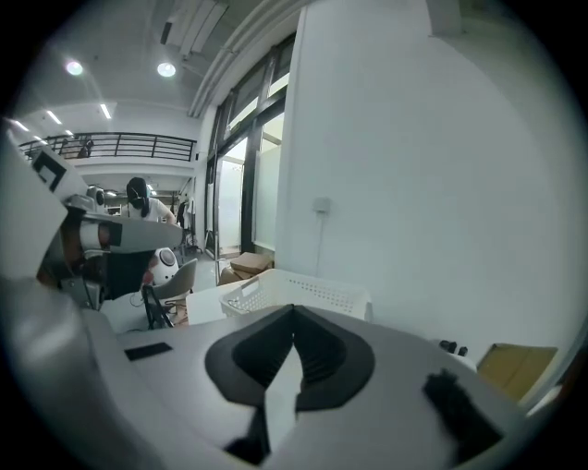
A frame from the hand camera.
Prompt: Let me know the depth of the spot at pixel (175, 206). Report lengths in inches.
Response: Relative to the camera, the spot at pixel (175, 206) sits at a depth of 149.0 inches.

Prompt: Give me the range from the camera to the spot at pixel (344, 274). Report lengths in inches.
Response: The spot at pixel (344, 274) sits 28.4 inches from the camera.

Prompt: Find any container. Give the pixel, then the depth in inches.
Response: (294, 290), 19.7 inches

